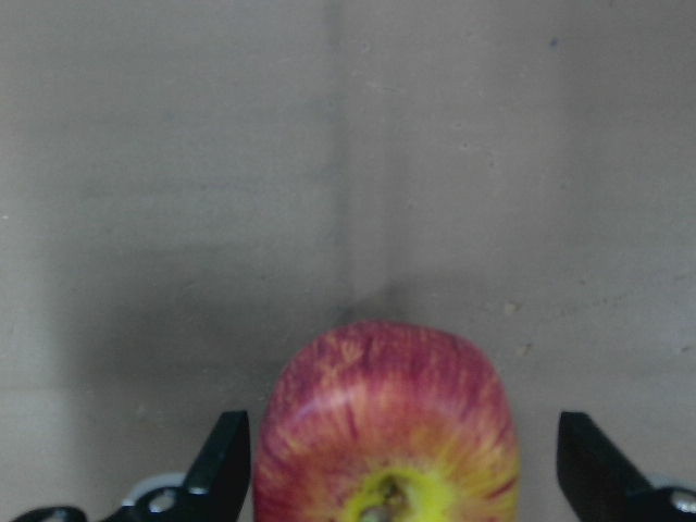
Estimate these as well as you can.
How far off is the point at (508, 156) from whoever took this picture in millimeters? 151 mm
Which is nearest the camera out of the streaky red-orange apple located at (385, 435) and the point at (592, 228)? the streaky red-orange apple located at (385, 435)
